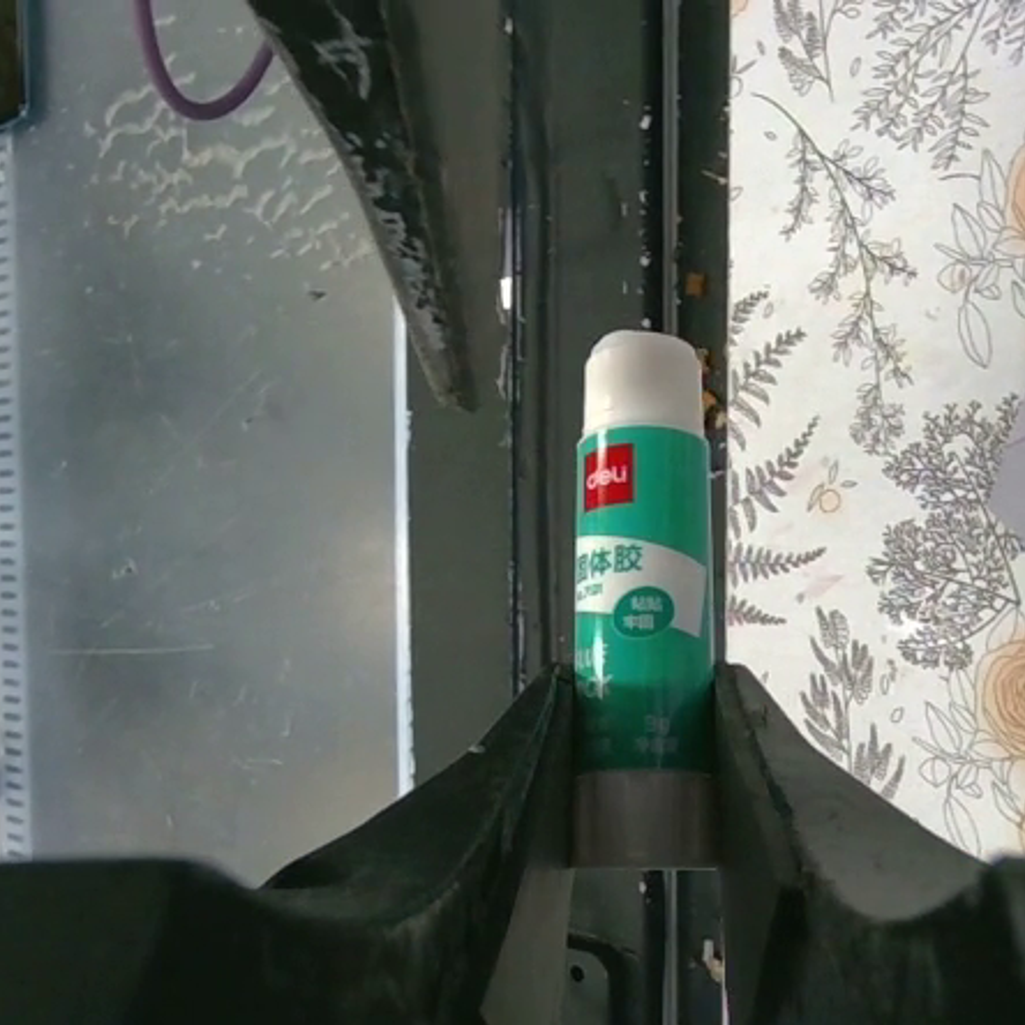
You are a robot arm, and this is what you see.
What does the glue stick measure across?
Answer: approx. 0.019 m
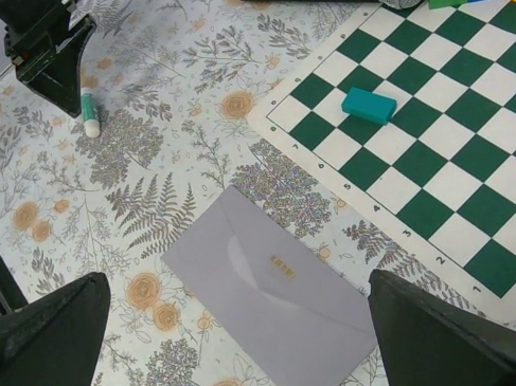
What does the envelope measure across?
Answer: approx. 0.109 m
